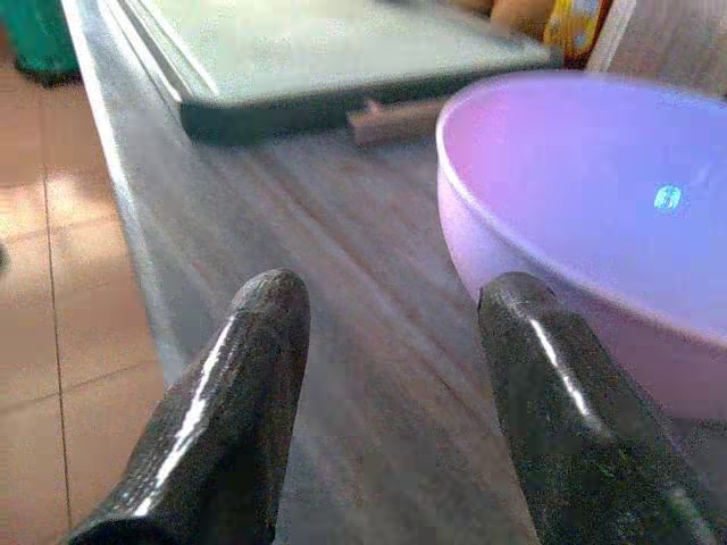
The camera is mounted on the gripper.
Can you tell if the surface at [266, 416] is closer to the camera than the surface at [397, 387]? Yes.
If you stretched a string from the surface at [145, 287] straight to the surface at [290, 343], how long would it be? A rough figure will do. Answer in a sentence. The real-world distance between the surface at [145, 287] and the surface at [290, 343] is approximately 12 cm.
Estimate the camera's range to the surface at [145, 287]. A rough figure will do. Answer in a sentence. From the lens, the surface at [145, 287] is about 18 cm away.
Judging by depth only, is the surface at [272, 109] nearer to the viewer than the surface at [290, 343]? No.
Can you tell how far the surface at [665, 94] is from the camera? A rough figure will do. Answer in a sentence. The estimated depth of the surface at [665, 94] from the camera is 18 cm.
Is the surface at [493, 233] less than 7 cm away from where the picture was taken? No.
